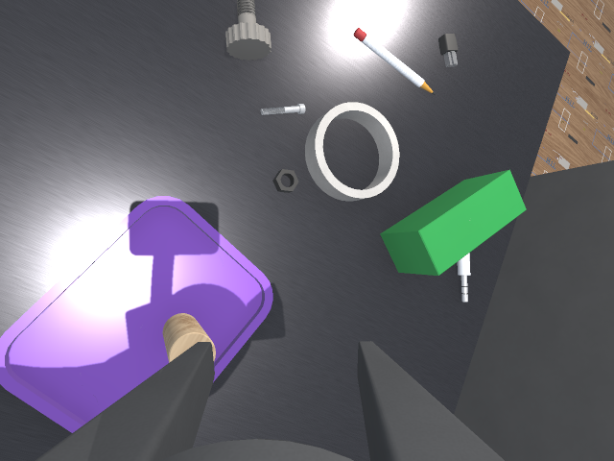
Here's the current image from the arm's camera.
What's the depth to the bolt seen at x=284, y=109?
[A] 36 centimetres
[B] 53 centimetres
[A] 36 centimetres
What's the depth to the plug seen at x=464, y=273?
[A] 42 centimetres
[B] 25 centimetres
[A] 42 centimetres
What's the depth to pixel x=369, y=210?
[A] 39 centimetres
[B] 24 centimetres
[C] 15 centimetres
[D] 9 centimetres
[A] 39 centimetres
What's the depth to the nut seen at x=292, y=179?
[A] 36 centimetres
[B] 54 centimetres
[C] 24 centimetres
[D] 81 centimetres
[A] 36 centimetres
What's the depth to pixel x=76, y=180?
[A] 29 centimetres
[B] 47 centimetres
[A] 29 centimetres
